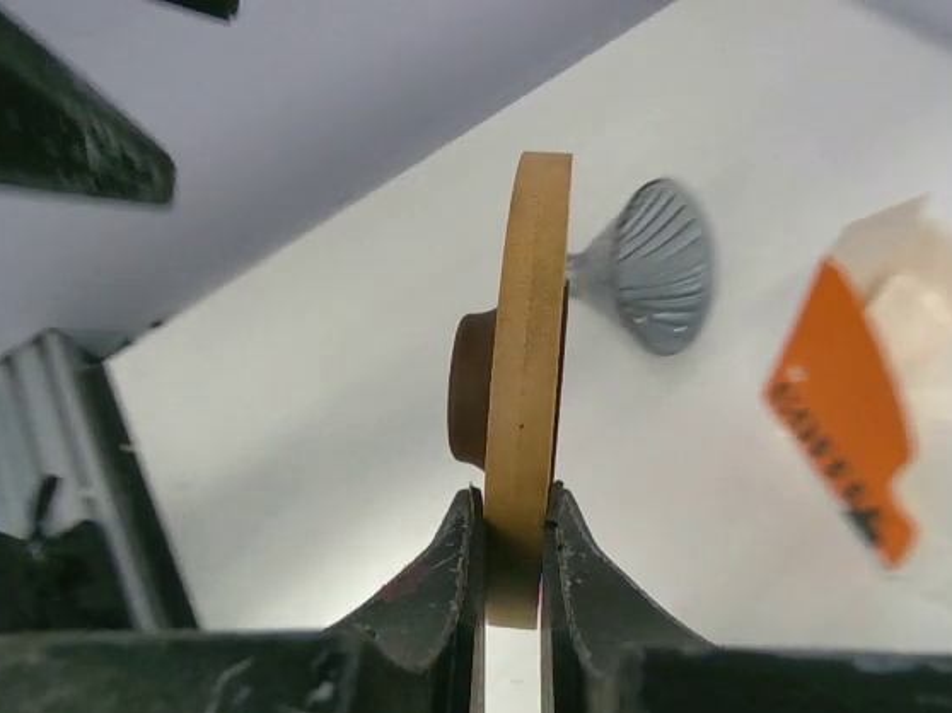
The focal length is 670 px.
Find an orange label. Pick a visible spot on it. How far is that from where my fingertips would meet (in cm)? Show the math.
Where the fingertips would meet: at (520, 506), depth ~ 14.9 cm
Orange label: at (831, 391), depth ~ 34.4 cm
Ahead = object depth - fingertip depth = 34.4 - 14.9 = 19.5 cm
Right of the fingertips ~ 15.6 cm
Down from the fingertips ~ -3.2 cm
Straight-line distance = sqrt(ahead**2 + right**2 + down**2) = sqrt(19.5**2 + 15.6**2 + (-3.2)**2) = 25.2 cm
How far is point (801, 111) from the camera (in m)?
0.530
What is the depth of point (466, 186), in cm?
56.6
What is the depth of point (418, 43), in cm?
59.1
